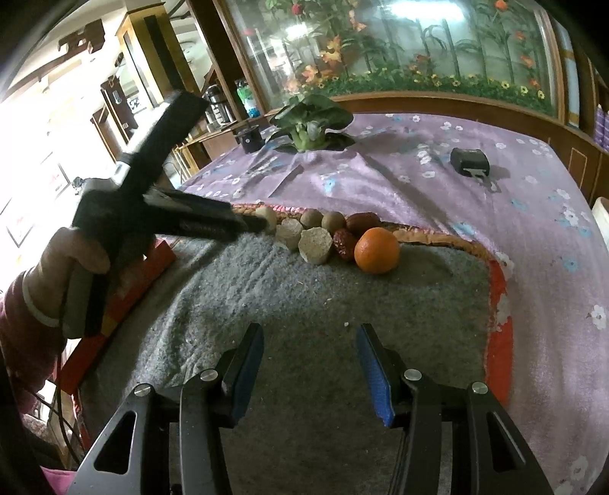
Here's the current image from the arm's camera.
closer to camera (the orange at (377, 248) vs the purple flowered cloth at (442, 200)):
orange
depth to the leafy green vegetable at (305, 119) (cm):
35.1
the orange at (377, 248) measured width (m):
0.033
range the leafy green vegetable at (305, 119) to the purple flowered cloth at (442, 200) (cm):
27.5
